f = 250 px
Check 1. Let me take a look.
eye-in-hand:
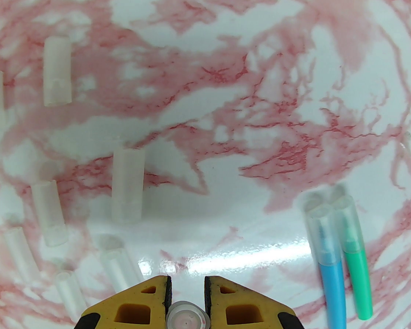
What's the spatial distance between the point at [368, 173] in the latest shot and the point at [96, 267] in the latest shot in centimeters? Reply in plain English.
The distance of the point at [368, 173] in the latest shot from the point at [96, 267] in the latest shot is about 17.7 cm.
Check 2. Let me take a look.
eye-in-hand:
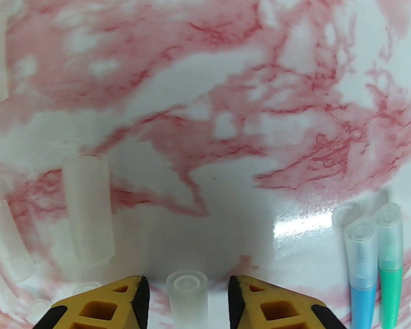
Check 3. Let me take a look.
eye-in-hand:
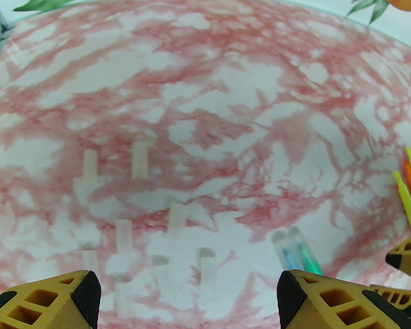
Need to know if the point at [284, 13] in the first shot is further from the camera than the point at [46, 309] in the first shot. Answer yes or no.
no
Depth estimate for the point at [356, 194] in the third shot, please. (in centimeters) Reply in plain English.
The point at [356, 194] in the third shot is at a depth of 26.0 cm.
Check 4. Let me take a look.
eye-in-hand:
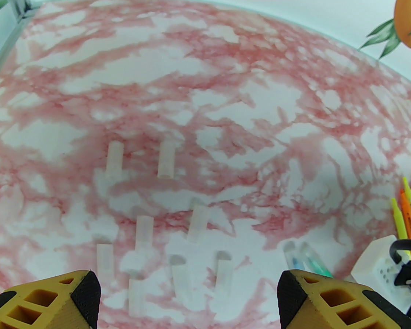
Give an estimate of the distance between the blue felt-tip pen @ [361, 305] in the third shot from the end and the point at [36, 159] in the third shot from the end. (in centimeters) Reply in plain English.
In the real scene, the blue felt-tip pen @ [361, 305] in the third shot from the end and the point at [36, 159] in the third shot from the end are separated by 16.6 cm, point to point.
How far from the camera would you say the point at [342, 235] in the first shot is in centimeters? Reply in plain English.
The range from the camera to the point at [342, 235] in the first shot is 12.7 cm.
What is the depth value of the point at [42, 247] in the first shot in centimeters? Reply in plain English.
The camera is separated from the point at [42, 247] in the first shot by 12.5 cm.
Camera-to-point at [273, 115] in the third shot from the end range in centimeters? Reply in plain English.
Looking through the camera, the point at [273, 115] in the third shot from the end is about 7.6 cm away.
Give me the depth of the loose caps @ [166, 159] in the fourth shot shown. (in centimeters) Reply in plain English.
The loose caps @ [166, 159] in the fourth shot shown lies at roughly 24.6 cm from the camera.
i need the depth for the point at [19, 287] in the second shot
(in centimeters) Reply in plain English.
Relative to the camera, the point at [19, 287] in the second shot sits at a depth of 9.3 cm.
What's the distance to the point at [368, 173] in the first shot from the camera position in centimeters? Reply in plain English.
Relative to the camera, the point at [368, 173] in the first shot sits at a depth of 13.2 cm.
